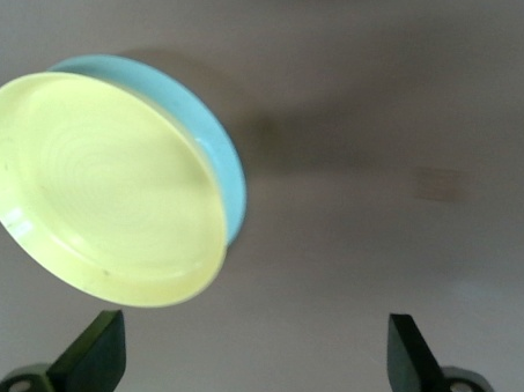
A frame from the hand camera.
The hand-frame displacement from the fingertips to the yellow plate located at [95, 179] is 12.3 centimetres left, 2.8 centimetres up and 15.2 centimetres forward.
